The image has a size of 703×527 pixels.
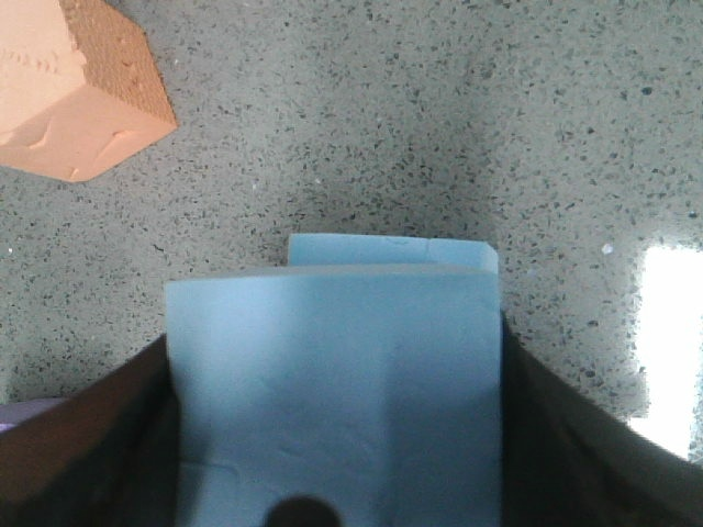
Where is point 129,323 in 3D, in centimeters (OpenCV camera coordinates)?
(-10.6, 4.0, 25.6)

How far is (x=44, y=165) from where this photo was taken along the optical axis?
0.245 meters

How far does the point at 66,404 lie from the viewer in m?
0.078

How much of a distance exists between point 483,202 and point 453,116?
0.123 ft

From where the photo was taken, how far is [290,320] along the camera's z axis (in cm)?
9.0

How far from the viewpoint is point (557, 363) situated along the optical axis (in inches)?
7.65

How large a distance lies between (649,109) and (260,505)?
0.604ft

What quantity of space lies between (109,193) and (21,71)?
2.77 inches

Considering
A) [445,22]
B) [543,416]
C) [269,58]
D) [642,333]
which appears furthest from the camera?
[269,58]

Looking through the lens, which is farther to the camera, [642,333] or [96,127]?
[96,127]

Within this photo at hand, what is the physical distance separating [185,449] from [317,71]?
7.25 inches

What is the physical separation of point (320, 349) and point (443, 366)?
2.1cm

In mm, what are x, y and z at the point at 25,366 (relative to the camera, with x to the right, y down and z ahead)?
(-164, 64, 274)

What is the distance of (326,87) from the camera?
23.7cm

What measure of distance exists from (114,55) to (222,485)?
204mm

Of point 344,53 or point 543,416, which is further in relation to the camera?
point 344,53

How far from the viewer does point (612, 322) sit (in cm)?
19.0

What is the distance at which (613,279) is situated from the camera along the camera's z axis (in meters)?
0.192

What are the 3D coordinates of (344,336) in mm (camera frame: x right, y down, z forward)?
(-1, 16, 90)

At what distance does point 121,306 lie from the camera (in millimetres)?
259

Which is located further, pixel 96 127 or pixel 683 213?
pixel 96 127

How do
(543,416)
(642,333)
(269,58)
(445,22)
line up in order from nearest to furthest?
1. (543,416)
2. (642,333)
3. (445,22)
4. (269,58)

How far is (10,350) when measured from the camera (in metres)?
0.278
